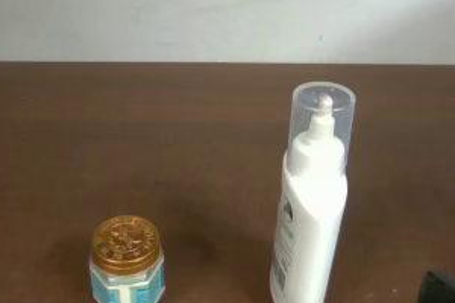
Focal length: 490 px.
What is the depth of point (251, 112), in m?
0.517
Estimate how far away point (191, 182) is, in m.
0.413
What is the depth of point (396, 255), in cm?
33.8
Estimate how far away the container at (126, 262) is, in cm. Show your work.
Actual size ~ 4.2 cm
Opposite edges: (90, 267), (164, 267)
Apparent size = 164 - 90 = 74 px
Distance from the camera = focal length * actual size / apparent size = 490 * 4.2 / 74 = 27.8 cm
